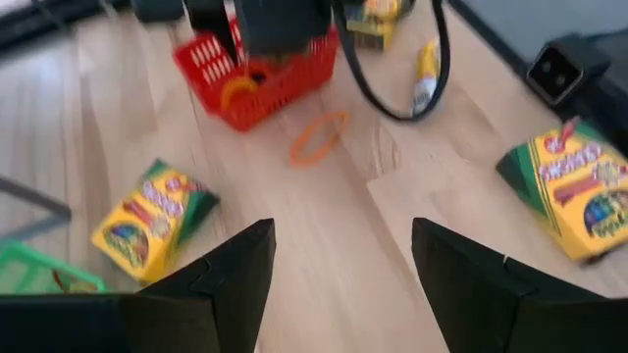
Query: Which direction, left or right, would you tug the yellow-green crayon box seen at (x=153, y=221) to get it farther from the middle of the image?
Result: Left
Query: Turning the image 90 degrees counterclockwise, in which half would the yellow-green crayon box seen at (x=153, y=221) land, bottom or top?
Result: Bottom
